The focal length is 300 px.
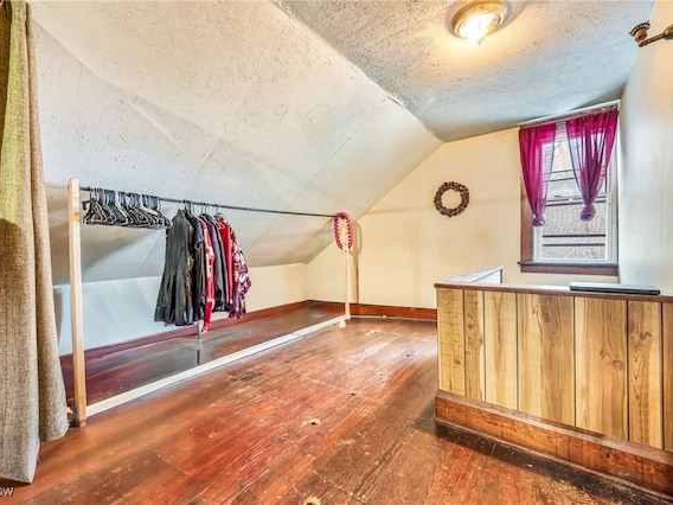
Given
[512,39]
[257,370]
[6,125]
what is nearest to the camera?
[6,125]

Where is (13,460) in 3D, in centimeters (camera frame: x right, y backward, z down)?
(-139, -123, 89)

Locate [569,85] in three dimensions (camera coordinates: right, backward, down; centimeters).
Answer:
(209, -274, -150)

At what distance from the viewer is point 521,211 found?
3671mm

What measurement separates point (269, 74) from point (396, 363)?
2549 mm

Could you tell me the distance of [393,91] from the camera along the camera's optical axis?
274cm

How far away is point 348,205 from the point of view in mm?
4329

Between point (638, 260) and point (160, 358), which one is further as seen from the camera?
point (160, 358)

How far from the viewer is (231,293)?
2596mm

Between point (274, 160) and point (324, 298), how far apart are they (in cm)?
303

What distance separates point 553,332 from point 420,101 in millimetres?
2369

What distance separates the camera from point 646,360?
1.31m

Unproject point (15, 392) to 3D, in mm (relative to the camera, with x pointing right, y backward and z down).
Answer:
(-1377, -1226, 602)

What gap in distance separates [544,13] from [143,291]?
13.6ft

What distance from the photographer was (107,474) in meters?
1.36

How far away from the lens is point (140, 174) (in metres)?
2.20

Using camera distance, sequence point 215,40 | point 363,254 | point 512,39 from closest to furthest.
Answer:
point 215,40
point 512,39
point 363,254

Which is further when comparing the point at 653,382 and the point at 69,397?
the point at 69,397

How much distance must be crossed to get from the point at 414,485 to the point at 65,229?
9.37ft

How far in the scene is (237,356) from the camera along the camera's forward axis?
2768 millimetres

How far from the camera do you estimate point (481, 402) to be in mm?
1727

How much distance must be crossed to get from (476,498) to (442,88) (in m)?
2.91

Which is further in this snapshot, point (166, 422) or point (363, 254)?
point (363, 254)
